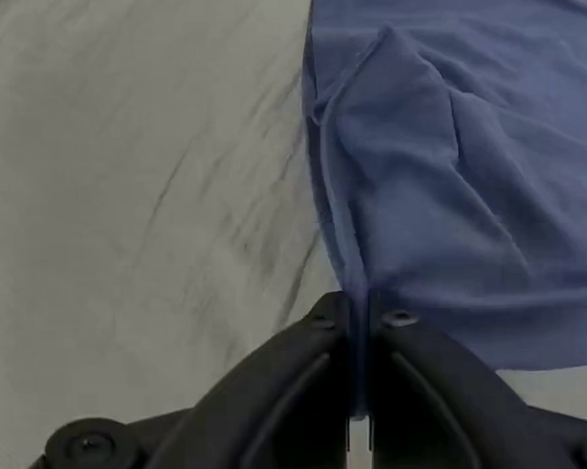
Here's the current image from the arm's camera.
The surface at (448, 323) lies at roughly 8 in from the camera.
The distance from the camera to the surface at (490, 151) is 8 in.
From the viewpoint of this photo, the surface at (236, 241) is 8 in away.
The surface at (416, 57) sits 8 in from the camera.
The surface at (101, 185) lies at roughly 8 in from the camera.
Relative to the camera, the surface at (479, 197) sits at a depth of 8 in.
